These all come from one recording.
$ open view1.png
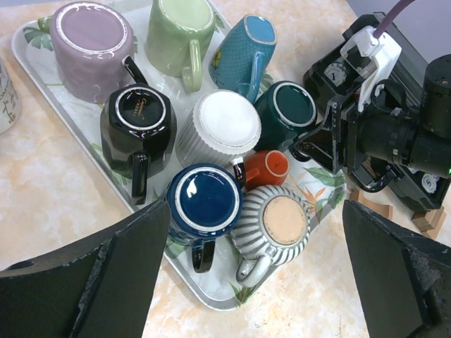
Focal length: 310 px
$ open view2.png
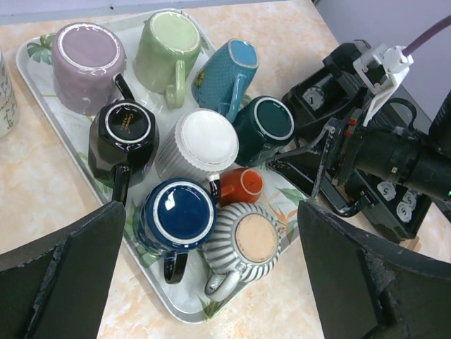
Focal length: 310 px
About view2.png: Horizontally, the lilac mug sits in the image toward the left.
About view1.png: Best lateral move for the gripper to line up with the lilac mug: left.
